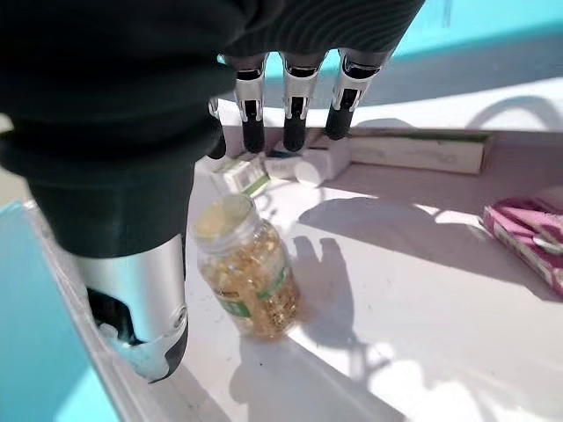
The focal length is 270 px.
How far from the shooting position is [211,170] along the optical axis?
13.04 inches

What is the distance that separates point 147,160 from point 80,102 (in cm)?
1.2

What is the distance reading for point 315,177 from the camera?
305mm

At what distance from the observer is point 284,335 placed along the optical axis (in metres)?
0.185

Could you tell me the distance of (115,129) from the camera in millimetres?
45

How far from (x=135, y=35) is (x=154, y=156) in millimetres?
18

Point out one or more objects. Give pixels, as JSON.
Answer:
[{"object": "long flat carton", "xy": [413, 152]}, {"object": "pink packet", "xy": [528, 234]}]

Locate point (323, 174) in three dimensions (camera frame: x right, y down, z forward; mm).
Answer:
(49, -43, 302)

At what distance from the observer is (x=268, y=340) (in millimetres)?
184

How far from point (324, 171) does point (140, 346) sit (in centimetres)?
25.7

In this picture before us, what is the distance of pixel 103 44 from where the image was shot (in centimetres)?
3.9

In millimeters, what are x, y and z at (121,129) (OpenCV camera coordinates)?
(-26, -14, 46)

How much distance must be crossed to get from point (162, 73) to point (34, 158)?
0.081 ft

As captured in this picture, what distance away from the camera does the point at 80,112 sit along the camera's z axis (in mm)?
41

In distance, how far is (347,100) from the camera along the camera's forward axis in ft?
0.382
